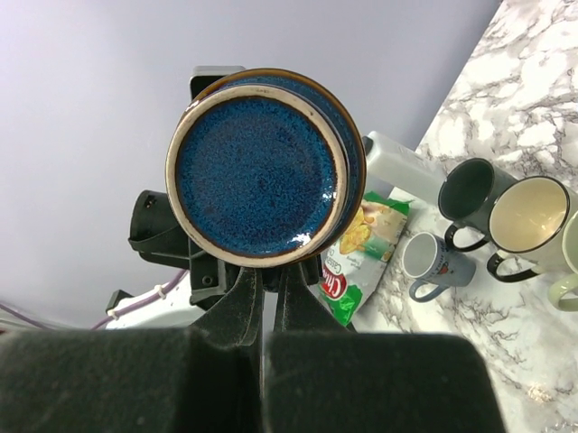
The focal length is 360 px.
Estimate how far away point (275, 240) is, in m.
0.104
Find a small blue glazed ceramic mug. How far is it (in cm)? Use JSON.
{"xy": [265, 170], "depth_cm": 10.0}
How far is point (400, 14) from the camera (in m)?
0.697
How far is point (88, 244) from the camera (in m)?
0.757
